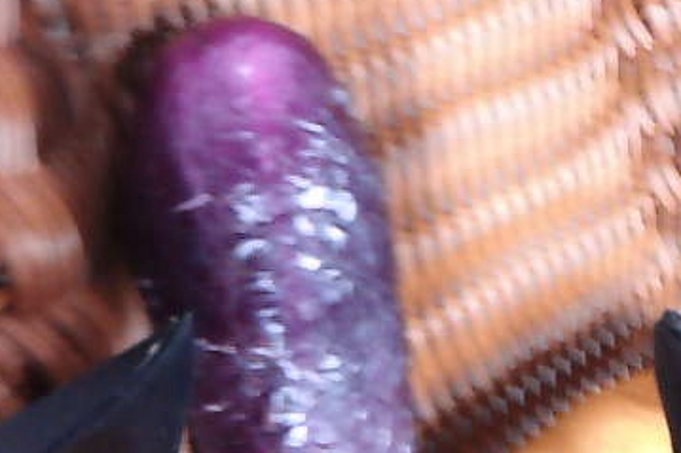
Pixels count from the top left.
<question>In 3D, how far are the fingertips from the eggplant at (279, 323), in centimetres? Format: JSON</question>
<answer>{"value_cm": 2.5}</answer>
